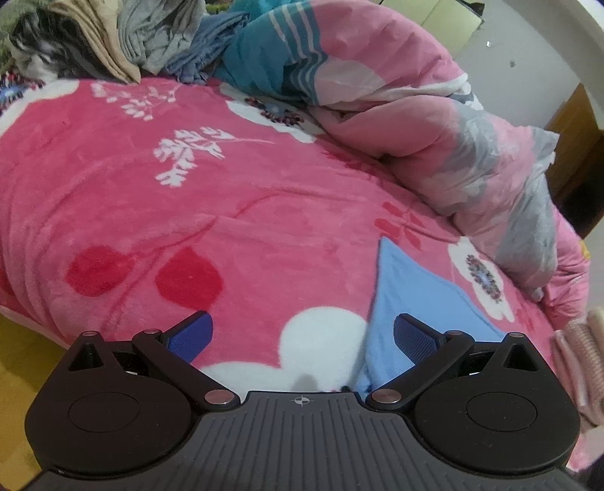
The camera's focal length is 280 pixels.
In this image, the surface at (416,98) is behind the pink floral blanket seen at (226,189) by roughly 16.1 cm.
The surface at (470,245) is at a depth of 59.6 cm.
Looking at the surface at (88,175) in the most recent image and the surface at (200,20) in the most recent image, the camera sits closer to the surface at (88,175) in the most recent image.
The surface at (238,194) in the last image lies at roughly 26.4 cm from the camera.
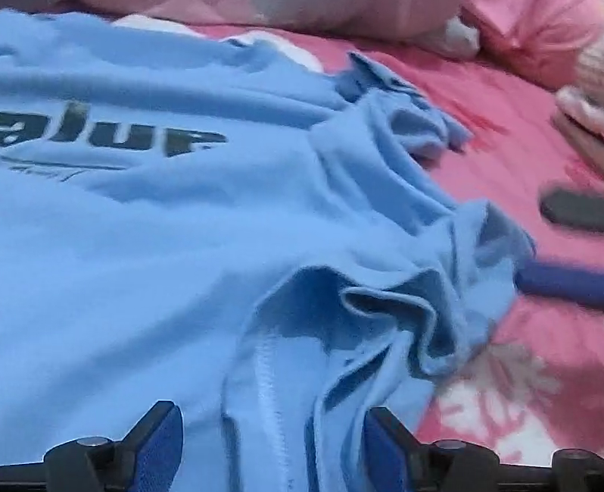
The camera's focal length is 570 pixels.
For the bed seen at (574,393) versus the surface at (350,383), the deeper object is the bed seen at (574,393).
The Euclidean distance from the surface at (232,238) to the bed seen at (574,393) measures 16.6 cm.
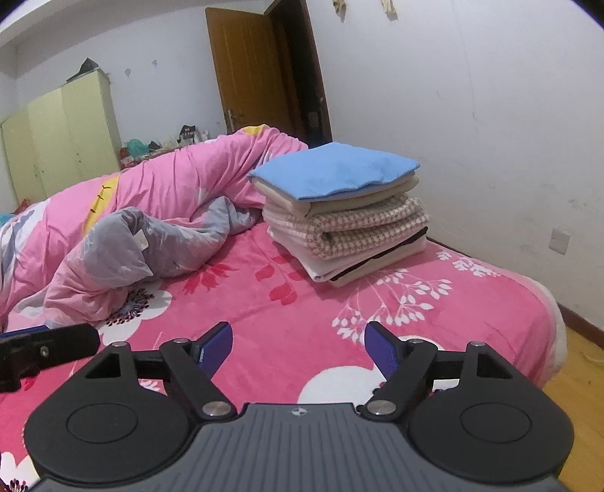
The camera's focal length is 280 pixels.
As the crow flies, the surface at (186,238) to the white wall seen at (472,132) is 114.0 cm.
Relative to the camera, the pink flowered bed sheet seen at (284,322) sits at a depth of 41.7 cm.
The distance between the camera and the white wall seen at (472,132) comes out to 93.8 cm.
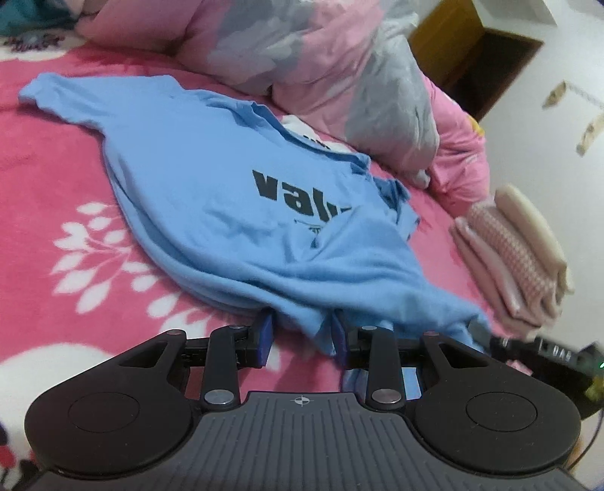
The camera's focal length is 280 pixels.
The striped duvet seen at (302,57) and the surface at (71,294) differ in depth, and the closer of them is the surface at (71,294).
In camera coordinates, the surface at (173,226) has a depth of 15.0 cm.
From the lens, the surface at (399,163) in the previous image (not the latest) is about 43.5 cm away.
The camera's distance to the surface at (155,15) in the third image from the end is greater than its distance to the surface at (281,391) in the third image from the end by 27.6 cm.
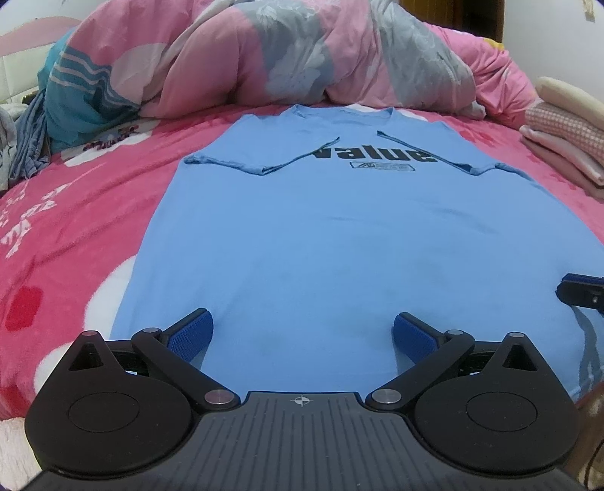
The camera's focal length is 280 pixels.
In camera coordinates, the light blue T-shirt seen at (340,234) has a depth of 20.6 cm.
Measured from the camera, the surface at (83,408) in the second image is 15.6 cm away.
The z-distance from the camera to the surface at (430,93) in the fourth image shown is 59.7 cm.
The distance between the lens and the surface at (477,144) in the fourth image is 68.3 cm.
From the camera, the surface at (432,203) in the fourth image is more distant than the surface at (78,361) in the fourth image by 62.7 cm.
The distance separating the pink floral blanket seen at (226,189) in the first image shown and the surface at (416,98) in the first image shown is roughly 37.9 cm.
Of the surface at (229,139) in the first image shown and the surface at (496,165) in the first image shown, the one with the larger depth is the surface at (496,165) in the first image shown.
